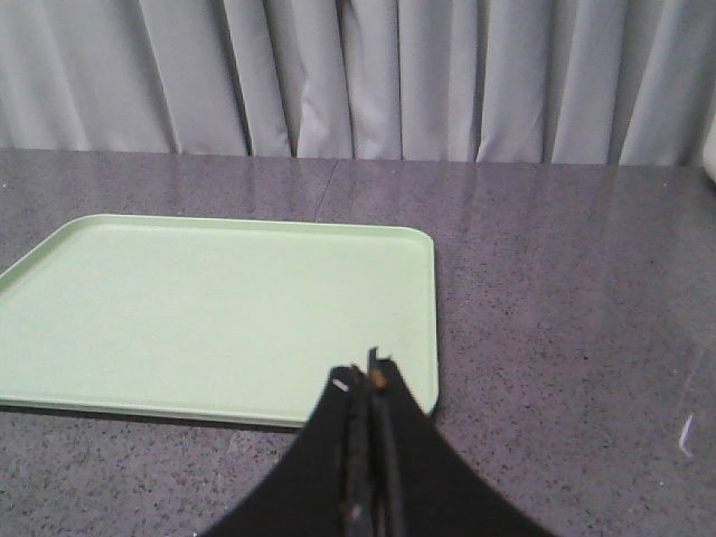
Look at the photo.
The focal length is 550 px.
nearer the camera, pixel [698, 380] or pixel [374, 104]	pixel [698, 380]
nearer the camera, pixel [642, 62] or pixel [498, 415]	pixel [498, 415]
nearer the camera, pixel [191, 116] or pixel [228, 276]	pixel [228, 276]
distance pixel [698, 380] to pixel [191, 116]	26.3 in
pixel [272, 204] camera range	25.0 in
